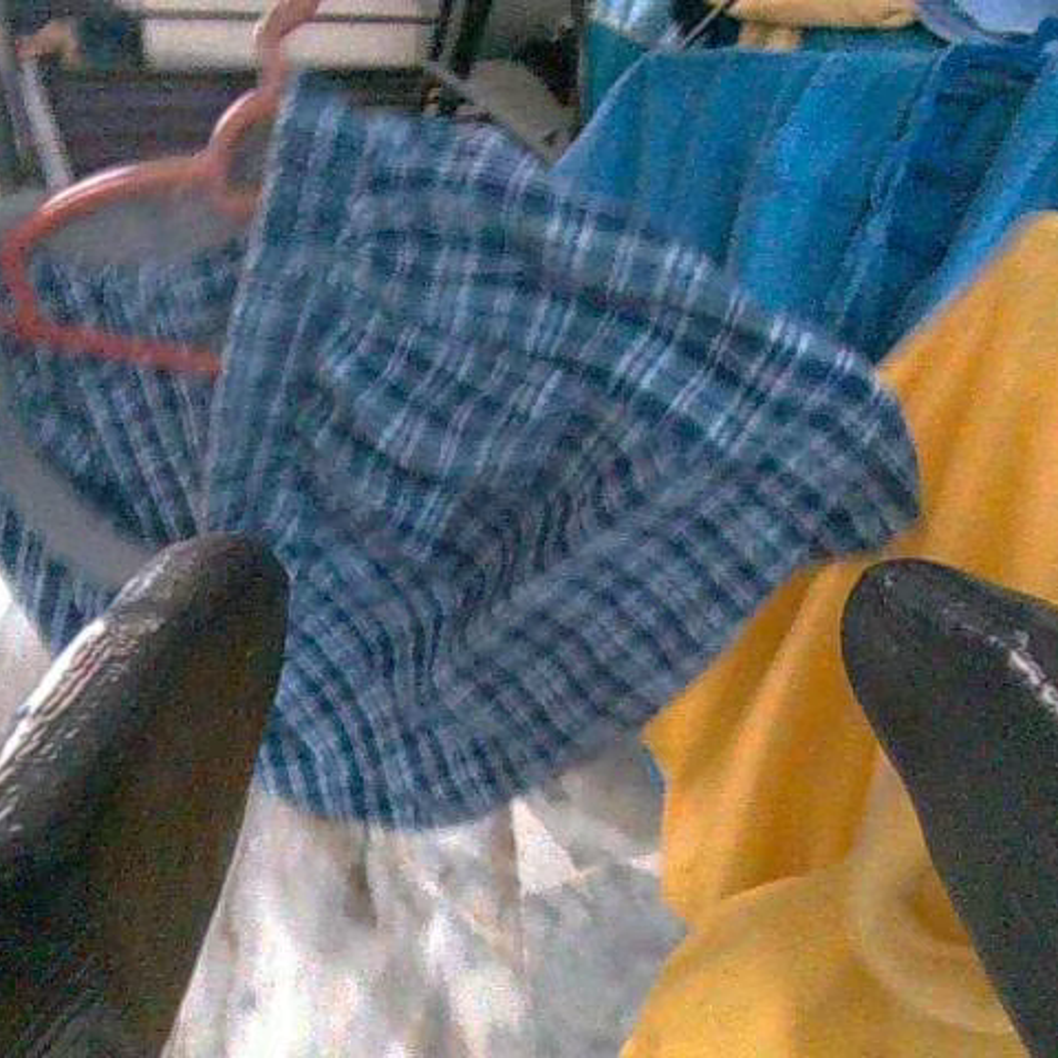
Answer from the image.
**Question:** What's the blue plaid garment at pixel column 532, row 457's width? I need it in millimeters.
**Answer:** 217

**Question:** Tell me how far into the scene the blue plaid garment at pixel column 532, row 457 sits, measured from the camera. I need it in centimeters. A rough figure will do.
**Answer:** 30

